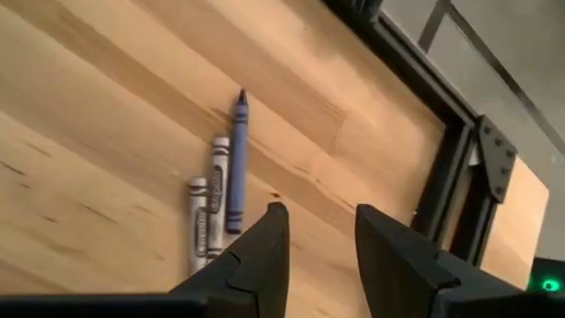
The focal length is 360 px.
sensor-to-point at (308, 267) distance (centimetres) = 24.6
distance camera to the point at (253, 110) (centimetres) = 23.6
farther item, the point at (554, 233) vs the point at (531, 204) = point at (554, 233)
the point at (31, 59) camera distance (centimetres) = 18.0
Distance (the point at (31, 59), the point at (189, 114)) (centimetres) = 8.1
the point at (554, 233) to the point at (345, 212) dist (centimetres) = 241.8
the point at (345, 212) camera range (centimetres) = 26.5
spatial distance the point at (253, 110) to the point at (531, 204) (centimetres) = 33.7
